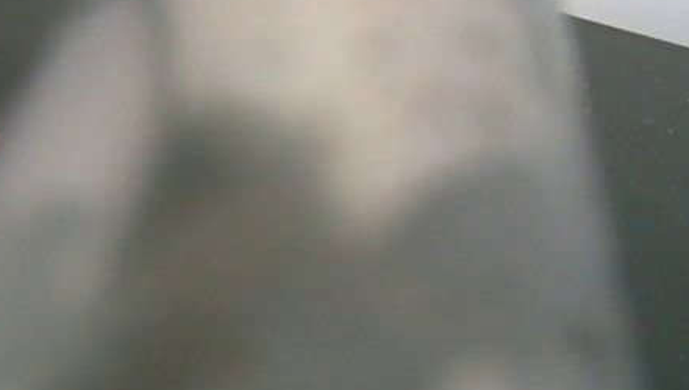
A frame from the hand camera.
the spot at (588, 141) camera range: 45.5 cm
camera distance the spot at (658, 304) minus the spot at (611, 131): -8.6 cm
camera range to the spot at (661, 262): 39.8 cm
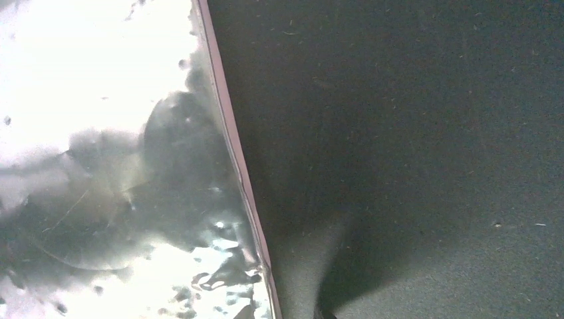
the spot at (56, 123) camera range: 12.4 cm
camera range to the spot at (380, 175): 9.9 cm
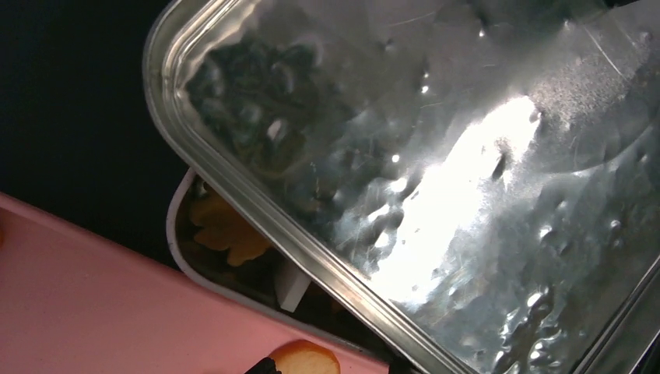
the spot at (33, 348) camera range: 12.5 cm
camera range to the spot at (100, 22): 12.3 cm
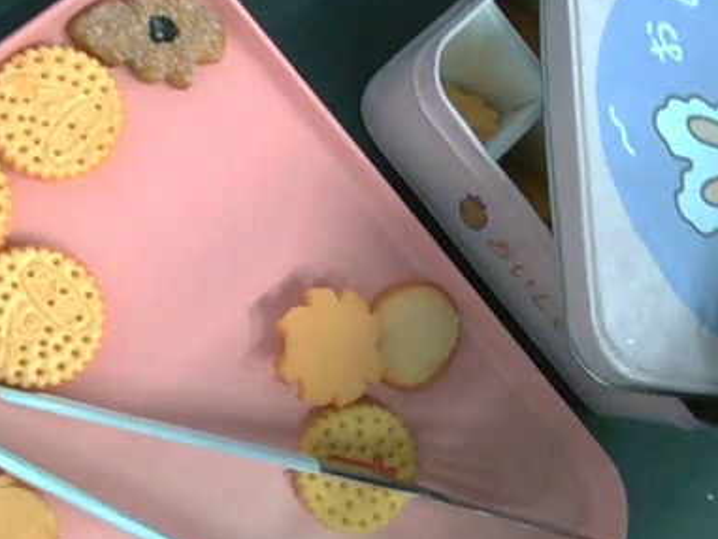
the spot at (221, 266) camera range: 30.0 cm
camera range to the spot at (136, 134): 28.9 cm
